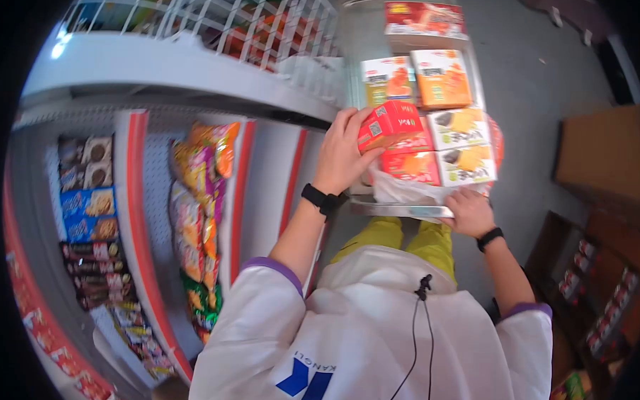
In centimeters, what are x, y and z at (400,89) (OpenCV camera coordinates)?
(19.2, -27.4, 45.7)

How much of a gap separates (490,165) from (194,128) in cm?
85.1

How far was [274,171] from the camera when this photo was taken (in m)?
0.906

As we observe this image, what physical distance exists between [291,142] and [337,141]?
0.601 meters

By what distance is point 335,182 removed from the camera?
33.8 centimetres

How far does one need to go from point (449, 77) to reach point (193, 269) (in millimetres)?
906

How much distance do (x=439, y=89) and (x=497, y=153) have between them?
220 millimetres

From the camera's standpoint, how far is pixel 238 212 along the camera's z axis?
25.23 inches

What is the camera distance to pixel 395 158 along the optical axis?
53.5cm

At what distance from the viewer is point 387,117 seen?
0.267 meters

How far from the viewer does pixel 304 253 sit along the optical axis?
341mm

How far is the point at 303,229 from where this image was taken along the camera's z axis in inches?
13.26

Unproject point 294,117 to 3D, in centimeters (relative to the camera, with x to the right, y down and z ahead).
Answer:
(-19.1, -59.8, 150.3)

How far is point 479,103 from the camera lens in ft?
1.407

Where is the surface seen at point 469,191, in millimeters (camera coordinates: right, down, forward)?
(309, -19, 374)

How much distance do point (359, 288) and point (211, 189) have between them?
1.504ft

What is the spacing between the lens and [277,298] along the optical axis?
0.265 meters
